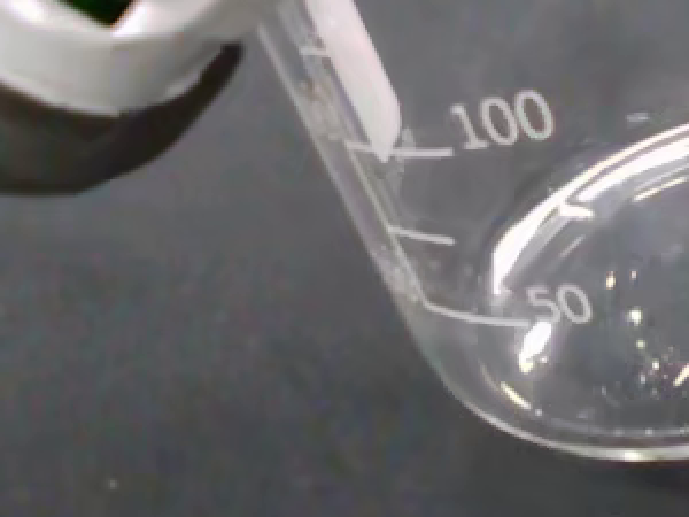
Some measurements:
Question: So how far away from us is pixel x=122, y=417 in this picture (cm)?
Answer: Roughly 18.8 cm from the viewpoint.

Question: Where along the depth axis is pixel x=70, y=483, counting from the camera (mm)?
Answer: Around 180 mm.

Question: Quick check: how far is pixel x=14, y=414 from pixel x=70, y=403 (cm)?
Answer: roughly 0.9 cm

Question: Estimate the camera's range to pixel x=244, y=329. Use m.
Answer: Close to 0.194 m.

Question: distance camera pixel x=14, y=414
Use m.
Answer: Maybe 0.199 m.

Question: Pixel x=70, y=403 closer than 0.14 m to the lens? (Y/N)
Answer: N

